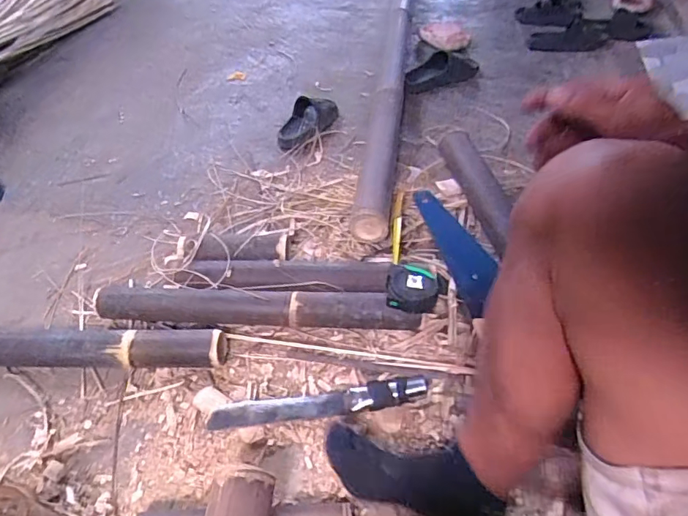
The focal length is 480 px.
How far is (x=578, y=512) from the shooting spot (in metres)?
0.64

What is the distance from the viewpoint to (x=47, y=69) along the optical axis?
1.54 meters

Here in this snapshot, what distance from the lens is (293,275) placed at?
0.85 meters

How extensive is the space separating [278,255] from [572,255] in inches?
23.23

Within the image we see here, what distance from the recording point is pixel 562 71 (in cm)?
139.8

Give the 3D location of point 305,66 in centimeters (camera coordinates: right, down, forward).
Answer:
(-12.7, -61.3, 151.7)

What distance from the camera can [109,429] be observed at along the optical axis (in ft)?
2.36

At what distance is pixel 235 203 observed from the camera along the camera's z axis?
3.449 ft

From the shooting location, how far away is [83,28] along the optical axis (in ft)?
5.46

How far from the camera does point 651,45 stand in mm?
1368

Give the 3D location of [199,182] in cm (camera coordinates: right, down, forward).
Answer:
(-35.2, -18.3, 112.5)

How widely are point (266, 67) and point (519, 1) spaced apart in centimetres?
86.0

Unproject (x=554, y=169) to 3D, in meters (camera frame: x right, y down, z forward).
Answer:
(0.154, -0.067, 0.380)

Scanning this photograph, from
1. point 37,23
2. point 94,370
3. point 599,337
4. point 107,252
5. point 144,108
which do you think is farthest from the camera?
point 37,23

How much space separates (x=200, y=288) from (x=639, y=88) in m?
0.69

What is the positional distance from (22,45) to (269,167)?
43.19 inches

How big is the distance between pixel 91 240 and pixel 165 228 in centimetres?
16.9

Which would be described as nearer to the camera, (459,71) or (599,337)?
(599,337)

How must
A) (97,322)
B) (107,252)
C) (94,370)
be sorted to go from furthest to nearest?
1. (107,252)
2. (97,322)
3. (94,370)

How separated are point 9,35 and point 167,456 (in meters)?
1.56

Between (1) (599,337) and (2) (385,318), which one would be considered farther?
(2) (385,318)

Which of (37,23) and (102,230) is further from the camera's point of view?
(37,23)

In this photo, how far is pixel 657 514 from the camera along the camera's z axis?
0.38 metres
